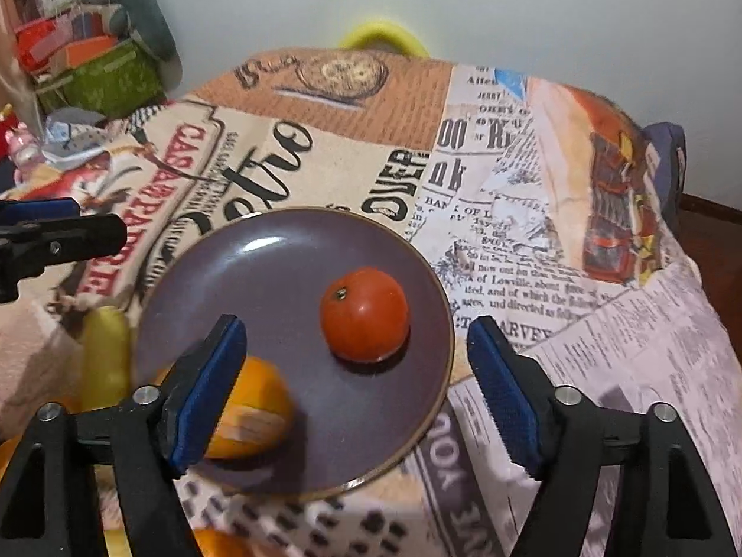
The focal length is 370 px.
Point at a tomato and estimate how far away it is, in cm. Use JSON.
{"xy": [363, 310], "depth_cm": 17.5}
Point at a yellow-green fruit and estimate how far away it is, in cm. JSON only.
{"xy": [107, 334], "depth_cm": 18.1}
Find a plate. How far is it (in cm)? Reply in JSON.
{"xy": [268, 267], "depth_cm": 24.3}
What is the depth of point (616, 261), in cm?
24.5
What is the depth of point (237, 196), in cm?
32.3
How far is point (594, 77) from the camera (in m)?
0.98
